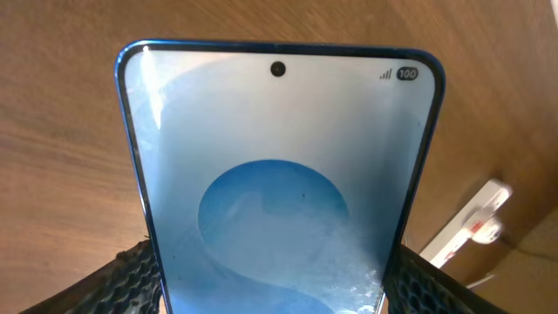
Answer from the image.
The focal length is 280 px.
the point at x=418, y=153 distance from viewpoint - 7.0 cm
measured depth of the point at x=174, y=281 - 9.1 cm
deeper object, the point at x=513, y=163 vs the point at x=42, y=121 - The point at x=513, y=163
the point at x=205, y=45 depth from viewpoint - 6.2 cm
